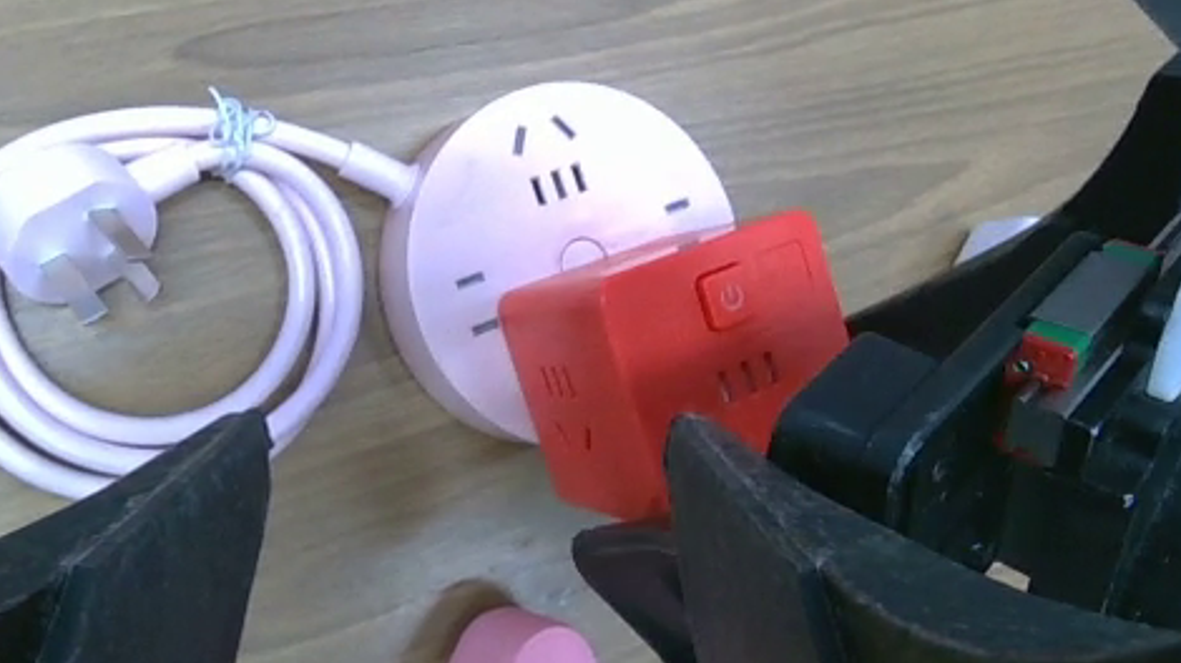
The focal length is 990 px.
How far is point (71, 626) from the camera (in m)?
0.085
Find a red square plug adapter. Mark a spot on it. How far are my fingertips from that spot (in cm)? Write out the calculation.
Where the fingertips would meet: pixel (468, 432), depth ≈ 14.9 cm
Red square plug adapter: pixel (719, 322), depth ≈ 21.3 cm
Forward = object depth − fingertip depth = 21.3 − 14.9 = 6.4 cm
Right of the fingertips ≈ 5.2 cm
Down from the fingertips ≈ -1.7 cm
Distance = √(forward² + right² + down²) = √(6.4² + 5.2² + (-1.7)²) = 8.4 cm
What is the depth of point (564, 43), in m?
0.299
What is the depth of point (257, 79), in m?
0.266
